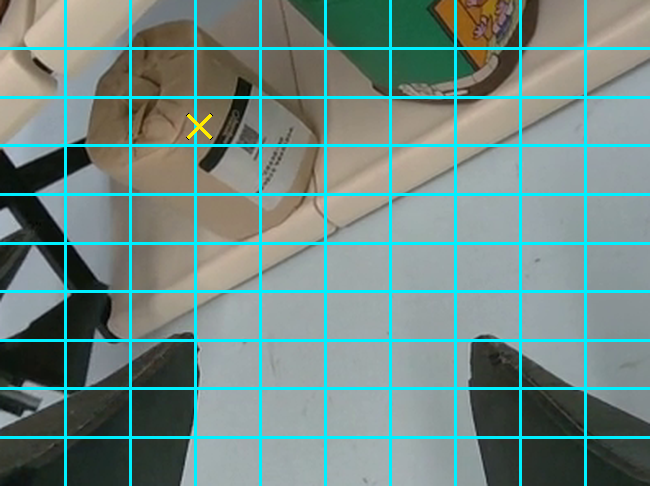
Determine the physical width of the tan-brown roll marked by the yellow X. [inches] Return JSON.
{"value_in": 3.8}

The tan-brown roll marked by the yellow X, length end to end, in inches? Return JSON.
{"value_in": 5.7}

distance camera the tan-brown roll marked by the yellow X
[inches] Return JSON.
{"value_in": 14.2}

